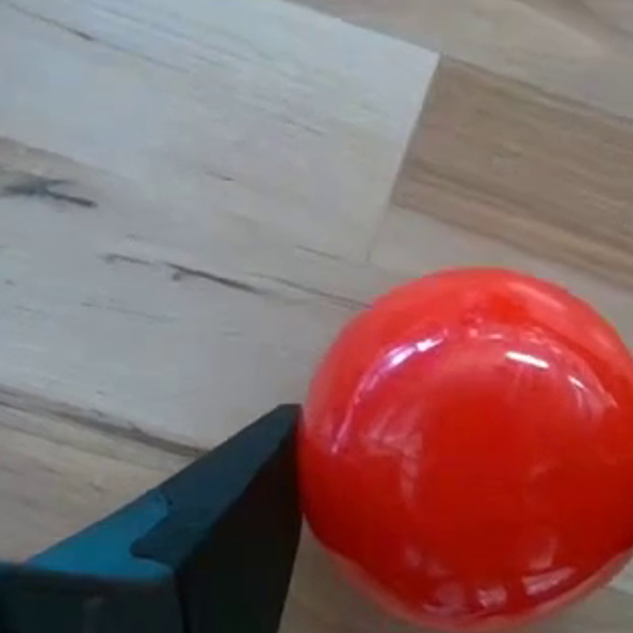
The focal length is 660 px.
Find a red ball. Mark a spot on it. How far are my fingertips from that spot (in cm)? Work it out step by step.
Where the fingertips would meet: pixel (480, 434), depth ≈ 10.9 cm
Red ball: pixel (479, 447), depth ≈ 8.2 cm
Forward = object depth - fingertip depth = 8.2 - 10.9 = -2.7 cm
Right of the fingertips ≈ -0.3 cm
Down from the fingertips ≈ -0.3 cm
Straight-line distance = √(forward² + right² + down²) = √((-2.7)² + (-0.3)² + (-0.3)²) = 2.7 cm
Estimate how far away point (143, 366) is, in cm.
13.1
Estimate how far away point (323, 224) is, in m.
0.131
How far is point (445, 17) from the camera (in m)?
0.131
